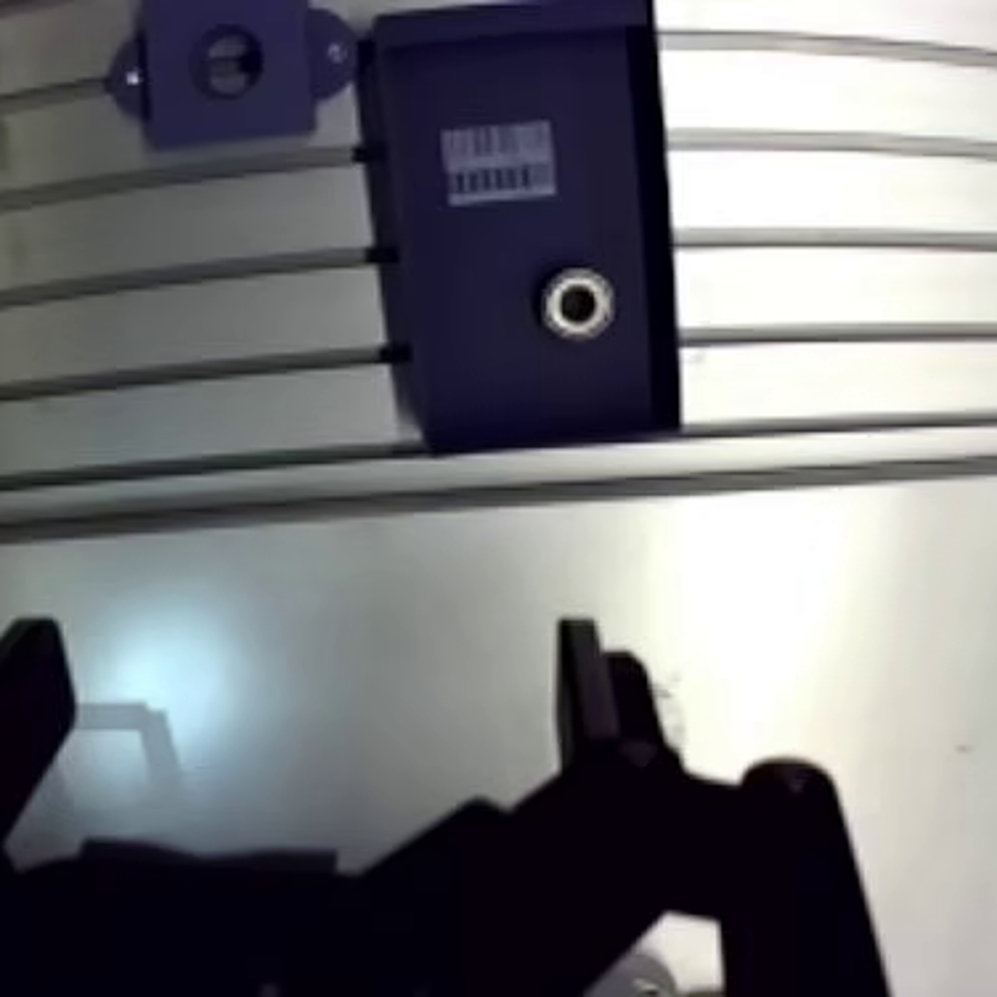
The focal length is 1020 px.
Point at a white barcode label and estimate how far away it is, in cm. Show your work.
Location: (502, 155)
Edge pixels: (446, 168), (551, 158)
Size in pixels = √((551 − 446)² + (168 − 158)²) = 105 px
Actual size ≈ 5.0 cm
Depth = focal length × actual size / size in pixels = 1020 × 5.0 / 105 = 48.6 cm
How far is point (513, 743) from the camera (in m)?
0.577
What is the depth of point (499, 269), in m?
0.475
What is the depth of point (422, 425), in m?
0.488
